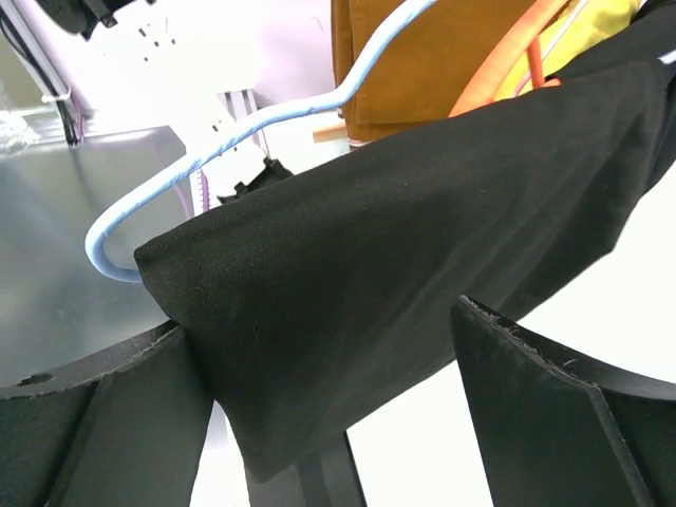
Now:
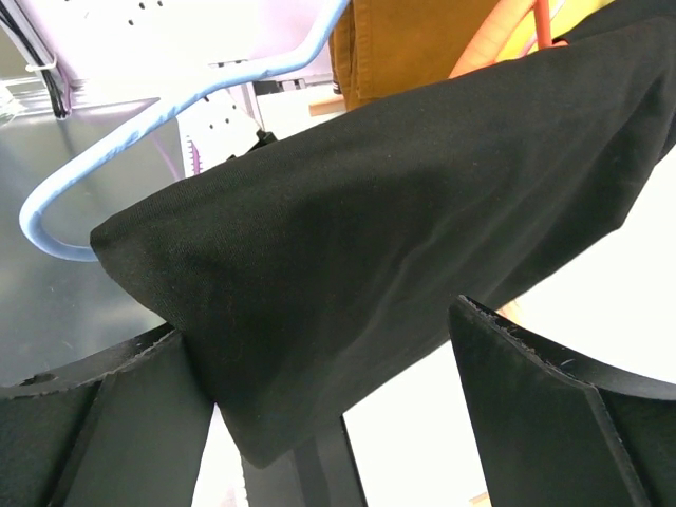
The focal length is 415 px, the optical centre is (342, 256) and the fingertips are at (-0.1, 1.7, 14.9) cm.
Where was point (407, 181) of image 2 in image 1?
[422, 206]
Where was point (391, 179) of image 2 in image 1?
[408, 204]
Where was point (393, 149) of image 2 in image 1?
[409, 177]
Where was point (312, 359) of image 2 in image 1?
[325, 374]
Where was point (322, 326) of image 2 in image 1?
[336, 344]
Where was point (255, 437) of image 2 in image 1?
[261, 448]
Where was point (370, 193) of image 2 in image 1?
[389, 218]
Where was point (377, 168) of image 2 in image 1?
[395, 194]
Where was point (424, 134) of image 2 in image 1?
[436, 164]
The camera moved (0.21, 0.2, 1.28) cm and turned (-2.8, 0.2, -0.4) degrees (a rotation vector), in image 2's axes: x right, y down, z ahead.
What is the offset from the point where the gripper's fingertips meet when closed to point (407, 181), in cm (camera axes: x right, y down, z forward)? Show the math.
Match in image 1: (422, 206)
Lens distortion: too large to triangulate
Depth: about 13.7 cm
Right of the camera = (x - centre x) * depth / focal length = (407 - 342) * 13.7 / 415 = 2.1 cm
Down from the camera = (y - centre y) * depth / focal length = (181 - 256) * 13.7 / 415 = -2.5 cm
From the fingertips = (right, down, depth) - fingertips = (2.1, -2.5, 13.7) - (-0.1, 1.7, 14.9) = (2.2, -4.2, -1.2) cm
Between the fingers? no
